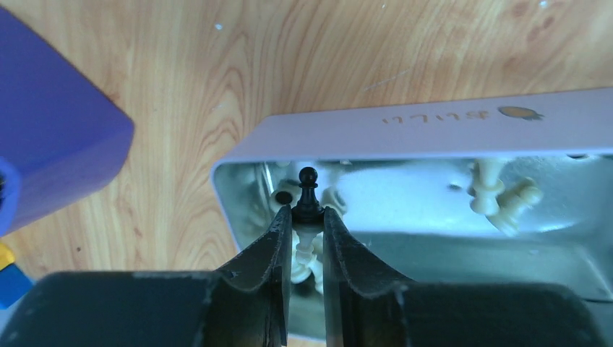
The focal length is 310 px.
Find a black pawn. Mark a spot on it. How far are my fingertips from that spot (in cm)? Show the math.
Where the fingertips would meet: at (309, 213), depth: about 14.9 cm
Black pawn: at (307, 212), depth: about 13.5 cm
Ahead = object depth - fingertip depth = 13.5 - 14.9 = -1.4 cm
Right of the fingertips: about -0.1 cm
Down from the fingertips: about -0.2 cm
Distance = sqrt(ahead^2 + right^2 + down^2) = sqrt((-1.4)^2 + (-0.1)^2 + (-0.2)^2) = 1.4 cm
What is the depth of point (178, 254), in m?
0.256
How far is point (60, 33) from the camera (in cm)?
17.7
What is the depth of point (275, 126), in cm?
15.0
